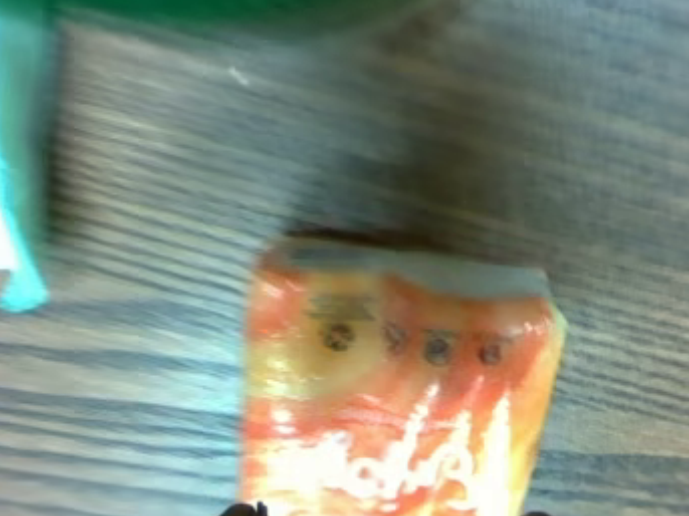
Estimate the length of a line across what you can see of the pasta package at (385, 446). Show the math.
True size ≈ 4.9 cm
Endpoints: (246, 423), (531, 470)
Size in pixels = √((531 - 246)² + (470 - 423)²) = 289 px
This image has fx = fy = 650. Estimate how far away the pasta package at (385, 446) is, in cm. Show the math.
Depth = focal length × true size / size in pixels = 650 × 4.9 / 289 = 11.0 cm
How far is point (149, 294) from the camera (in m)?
0.133
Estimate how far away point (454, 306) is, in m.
0.105
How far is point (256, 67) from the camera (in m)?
0.116
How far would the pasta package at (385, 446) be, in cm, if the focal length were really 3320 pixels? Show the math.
Depth = focal length × true size / size in pixels = 3320 × 4.9 / 289 = 56.3 cm
